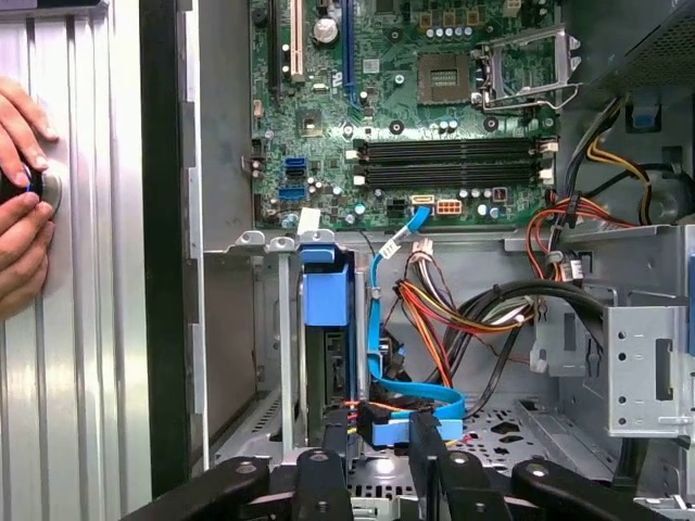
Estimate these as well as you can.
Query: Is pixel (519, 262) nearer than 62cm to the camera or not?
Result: yes
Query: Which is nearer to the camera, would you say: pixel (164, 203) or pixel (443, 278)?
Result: pixel (164, 203)
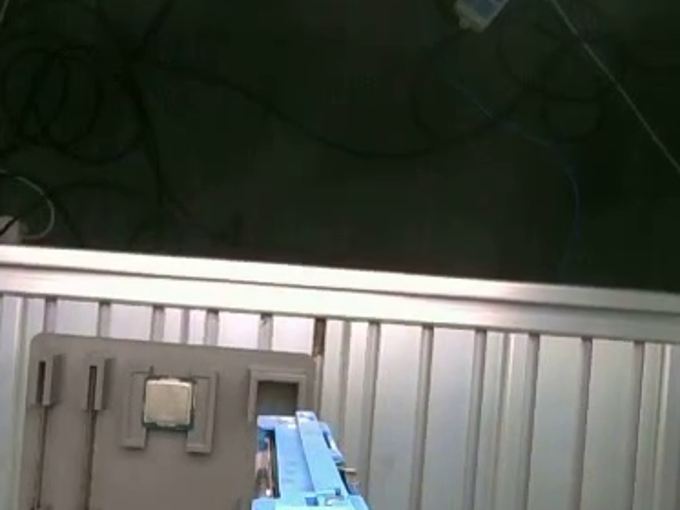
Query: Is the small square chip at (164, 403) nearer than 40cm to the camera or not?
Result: no
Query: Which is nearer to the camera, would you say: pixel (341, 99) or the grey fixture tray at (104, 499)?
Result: the grey fixture tray at (104, 499)
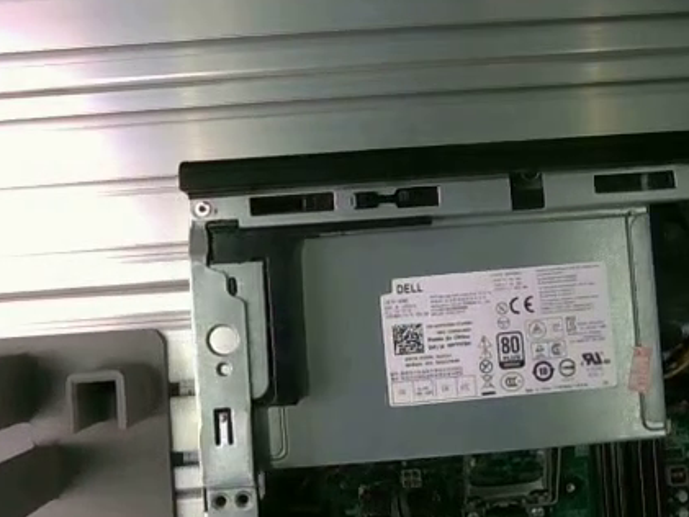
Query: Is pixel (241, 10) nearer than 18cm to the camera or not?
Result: no
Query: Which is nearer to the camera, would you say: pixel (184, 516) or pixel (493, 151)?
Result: pixel (493, 151)
